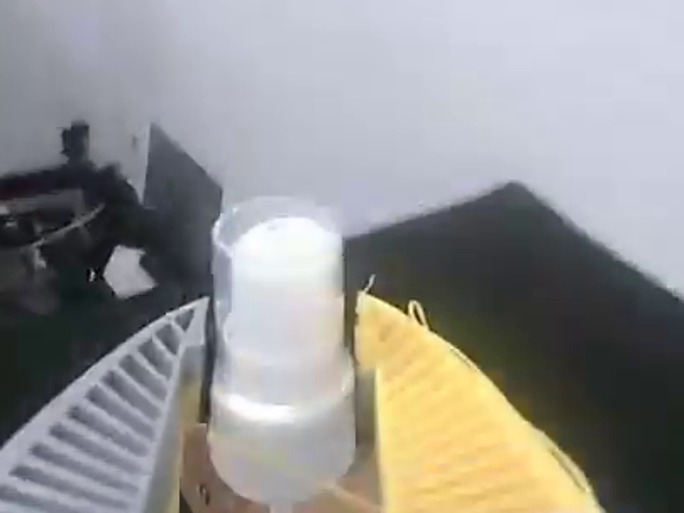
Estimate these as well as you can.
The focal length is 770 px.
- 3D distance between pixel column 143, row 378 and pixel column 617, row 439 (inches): 21.4
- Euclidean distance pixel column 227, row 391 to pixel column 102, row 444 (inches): 1.4
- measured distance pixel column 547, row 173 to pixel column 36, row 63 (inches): 55.8
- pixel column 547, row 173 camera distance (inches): 33.4
